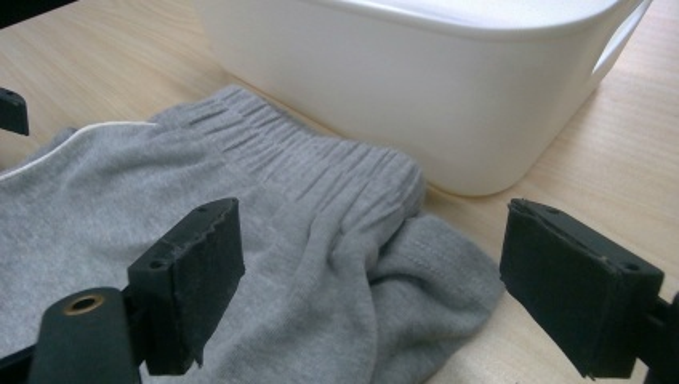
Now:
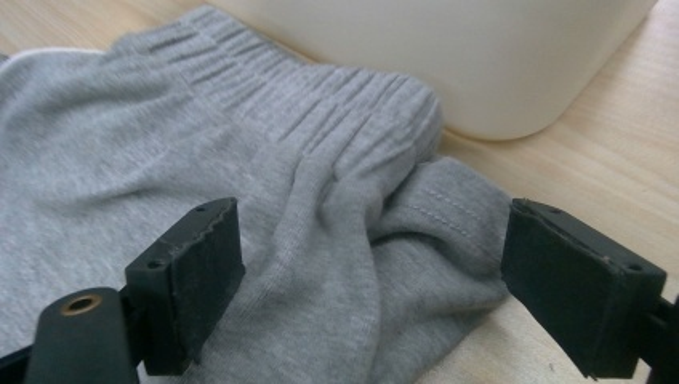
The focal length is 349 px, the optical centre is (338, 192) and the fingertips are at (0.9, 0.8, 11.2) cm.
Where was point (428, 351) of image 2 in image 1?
[416, 370]
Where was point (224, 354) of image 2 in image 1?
[257, 369]
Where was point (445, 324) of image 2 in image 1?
[430, 348]
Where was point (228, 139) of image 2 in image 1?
[254, 198]
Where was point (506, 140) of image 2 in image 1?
[481, 195]
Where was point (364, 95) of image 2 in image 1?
[363, 165]
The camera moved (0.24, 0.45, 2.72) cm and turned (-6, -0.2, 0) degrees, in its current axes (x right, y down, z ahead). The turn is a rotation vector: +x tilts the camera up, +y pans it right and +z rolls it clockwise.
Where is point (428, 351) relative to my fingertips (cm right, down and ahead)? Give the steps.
Same point in image 1: (416, 370)
Lens distortion: small
Corrected for the turn = (416, 370) rotated by (6, 0.2, 0) degrees = (414, 326)
Parallax in y = 326 - 351 = -25 px
Pixels from centre = 326 - 192 = 134 px
Depth = (focal length * move down - pixels from centre * move ahead) / parallax = (349 * 0.45 - 134 * 2.72) / (-25) = (157.05 - 364.48) / (-25) = -207.43 / (-25) = 8.3 cm
Right of the camera = (x - centre x) * depth / focal length = (428 - 338) * 8.3 / 349 = 2.1 cm
Down from the camera = (y - centre y) * depth / focal length = (351 - 192) * 8.3 / 349 = 3.8 cm
Offset = (right, down, depth) - fingertips = (2.1, 3.8, 8.3) - (0.9, 0.8, 11.2) = (1.2, 3.0, -2.9) cm
Between the fingers? no
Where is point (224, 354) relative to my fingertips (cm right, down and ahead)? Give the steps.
Same point in image 1: (257, 369)
Lens distortion: small
Corrected for the turn = (257, 369) rotated by (6, 0.2, 0) degrees = (262, 325)
Parallax in x = 262 - 224 = 38 px
Pixels from centre = 262 - 338 = -76 px
Depth = (focal length * move right - pixels from centre * move ahead) / parallax = (349 * 0.24 - (-76) * 2.72) / 38 = (83.76 - (-206.72)) / 38 = 290.48 / 38 = 7.6 cm
Right of the camera = (x - centre x) * depth / focal length = (224 - 338) * 7.6 / 349 = -2.5 cm
Down from the camera = (y - centre y) * depth / focal length = (354 - 192) * 7.6 / 349 = 3.5 cm
Offset = (right, down, depth) - fingertips = (-2.5, 3.5, 7.6) - (0.9, 0.8, 11.2) = (-3.4, 2.7, -3.6) cm
Between the fingers? maybe
